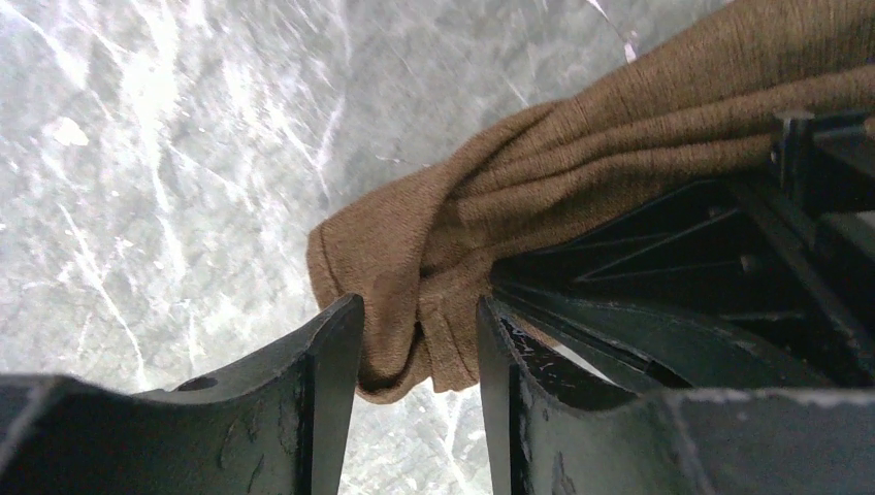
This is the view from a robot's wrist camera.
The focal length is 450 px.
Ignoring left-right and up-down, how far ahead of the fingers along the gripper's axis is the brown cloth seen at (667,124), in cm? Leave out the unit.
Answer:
3.8
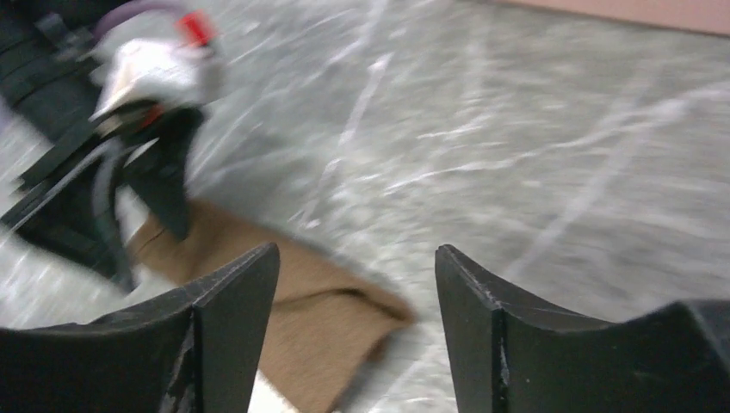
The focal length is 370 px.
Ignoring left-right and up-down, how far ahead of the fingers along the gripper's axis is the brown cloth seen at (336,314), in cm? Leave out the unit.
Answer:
2.4
